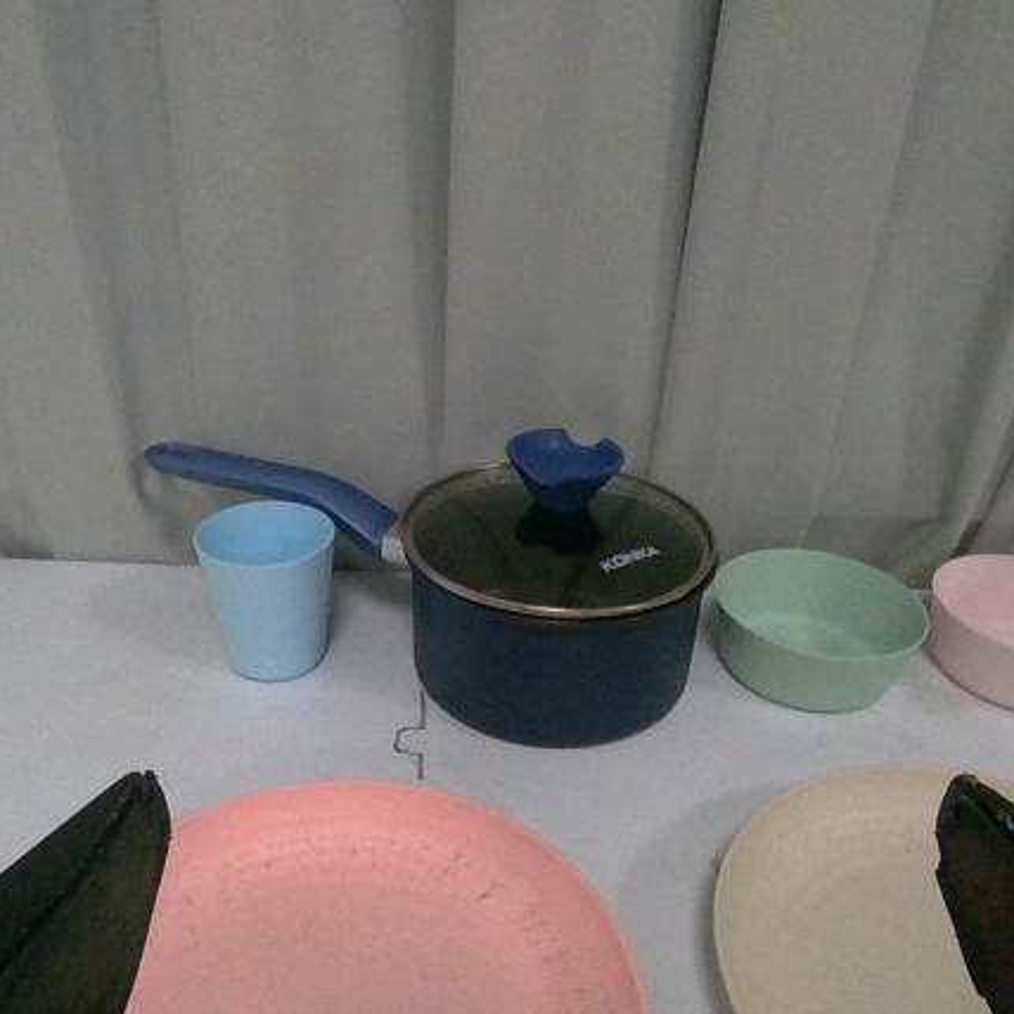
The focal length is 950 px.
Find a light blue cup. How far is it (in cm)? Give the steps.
Location: (283, 621)
Edge pixels: (264, 503), (264, 681)
Size in pixels = 681 - 503 = 178 px
Actual size ≈ 10.3 cm
Depth = focal length · actual size / size in pixels = 950 · 10.3 / 178 = 55.0 cm
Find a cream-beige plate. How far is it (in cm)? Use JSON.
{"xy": [809, 854], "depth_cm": 42.4}
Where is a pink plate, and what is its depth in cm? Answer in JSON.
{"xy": [377, 958], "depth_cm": 38.4}
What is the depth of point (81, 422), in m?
0.57
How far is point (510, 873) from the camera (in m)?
0.40
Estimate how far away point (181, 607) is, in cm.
61.5
